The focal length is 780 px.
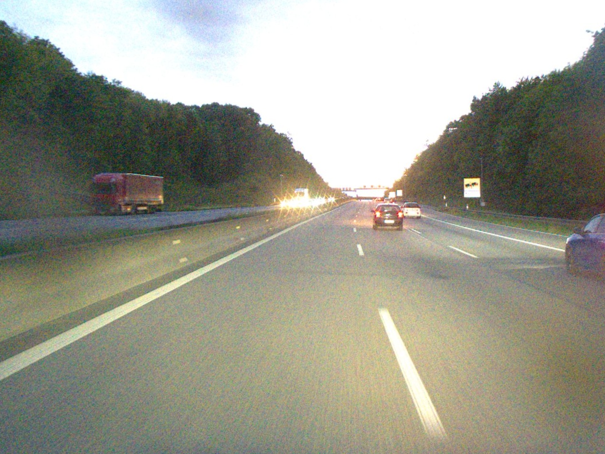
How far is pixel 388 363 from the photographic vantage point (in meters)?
7.52

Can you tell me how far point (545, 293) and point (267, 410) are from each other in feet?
30.5

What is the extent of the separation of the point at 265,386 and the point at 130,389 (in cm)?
108

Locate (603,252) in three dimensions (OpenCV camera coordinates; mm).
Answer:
(6281, 512, 15829)

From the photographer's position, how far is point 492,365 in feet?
24.3

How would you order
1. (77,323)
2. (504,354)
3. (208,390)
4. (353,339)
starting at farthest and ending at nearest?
(77,323) → (353,339) → (504,354) → (208,390)

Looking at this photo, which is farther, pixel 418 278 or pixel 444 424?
pixel 418 278

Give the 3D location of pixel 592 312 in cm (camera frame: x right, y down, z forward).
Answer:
(426, 121, 1120)

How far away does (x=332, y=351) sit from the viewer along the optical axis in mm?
8094

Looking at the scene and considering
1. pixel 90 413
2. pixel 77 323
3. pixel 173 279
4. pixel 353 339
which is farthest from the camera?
pixel 173 279

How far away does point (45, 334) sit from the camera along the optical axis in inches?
360

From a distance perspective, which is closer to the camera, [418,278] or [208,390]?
[208,390]

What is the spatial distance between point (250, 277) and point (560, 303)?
21.3 feet

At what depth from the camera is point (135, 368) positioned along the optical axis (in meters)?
7.25

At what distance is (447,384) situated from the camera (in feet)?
21.7

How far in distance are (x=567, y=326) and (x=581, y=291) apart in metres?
4.47

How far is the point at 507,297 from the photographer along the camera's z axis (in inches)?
505

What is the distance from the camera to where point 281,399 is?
611 centimetres

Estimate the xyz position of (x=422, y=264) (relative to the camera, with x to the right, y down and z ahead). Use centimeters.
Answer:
(305, 91, 1951)

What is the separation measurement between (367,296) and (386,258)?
8.92 m

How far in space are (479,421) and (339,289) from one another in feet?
27.8

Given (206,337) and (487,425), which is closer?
(487,425)

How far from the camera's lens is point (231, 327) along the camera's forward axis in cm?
966
